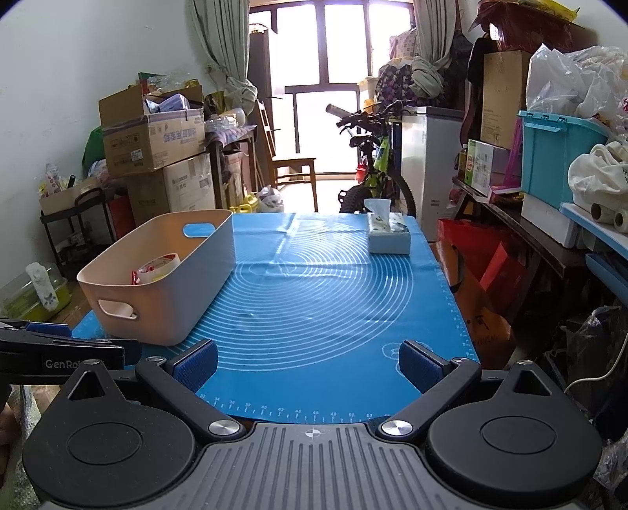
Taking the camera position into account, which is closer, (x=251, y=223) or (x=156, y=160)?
(x=251, y=223)

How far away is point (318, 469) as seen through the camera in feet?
0.152

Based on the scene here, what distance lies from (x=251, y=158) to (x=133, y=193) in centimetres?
116.9

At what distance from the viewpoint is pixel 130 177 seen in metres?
1.065

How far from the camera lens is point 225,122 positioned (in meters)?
1.471

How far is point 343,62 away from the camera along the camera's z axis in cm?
261.0

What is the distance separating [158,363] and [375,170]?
124.7 centimetres

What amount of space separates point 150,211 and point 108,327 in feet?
3.041

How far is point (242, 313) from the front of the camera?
1.504 feet

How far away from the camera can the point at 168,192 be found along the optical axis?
3.559 ft

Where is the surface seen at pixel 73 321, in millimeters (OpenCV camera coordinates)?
(-894, 170, 821)

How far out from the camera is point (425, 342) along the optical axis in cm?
38.0

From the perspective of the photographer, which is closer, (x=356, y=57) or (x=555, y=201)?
(x=555, y=201)

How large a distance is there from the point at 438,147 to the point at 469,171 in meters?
0.372

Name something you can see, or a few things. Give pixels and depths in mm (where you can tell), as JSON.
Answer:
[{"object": "teal crate", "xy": [557, 153]}, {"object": "bicycle", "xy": [369, 173], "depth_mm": 1196}]

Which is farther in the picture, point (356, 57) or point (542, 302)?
point (356, 57)

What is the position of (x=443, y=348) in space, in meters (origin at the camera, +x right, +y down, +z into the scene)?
(0.179, 0.099, 0.366)

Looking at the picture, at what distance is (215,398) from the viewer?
12.36 inches
